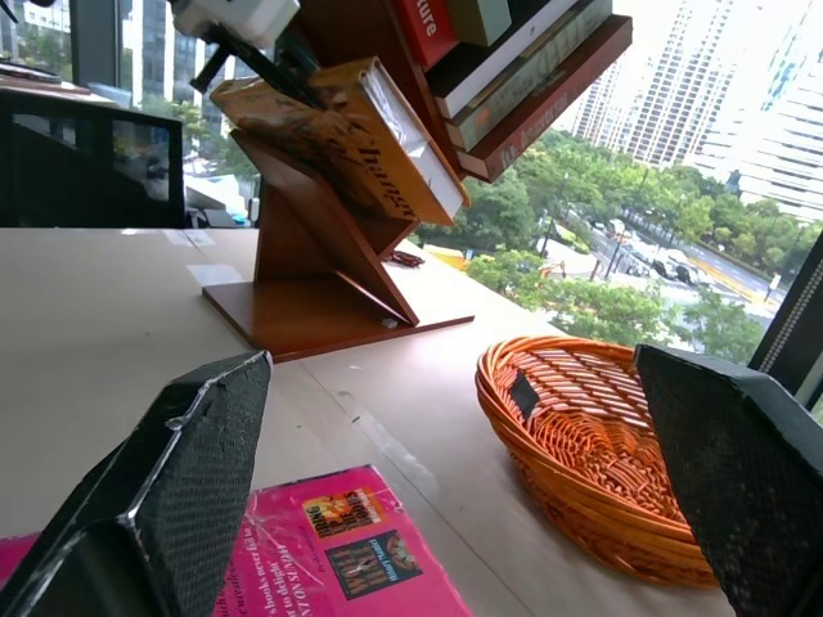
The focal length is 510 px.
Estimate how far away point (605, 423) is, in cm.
43.0
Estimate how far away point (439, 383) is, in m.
0.471
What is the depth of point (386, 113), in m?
0.345
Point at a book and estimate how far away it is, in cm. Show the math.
Position in the image: (556, 93)
Edge pixels: (468, 172), (631, 28)
Size in the image = sqrt((631 - 468)**2 + (172 - 28)**2) = 217 px
Physical size ~ 18.7 cm
Depth = focal length * physical size / size in the image = 510 * 18.7 / 217 = 43.9 cm
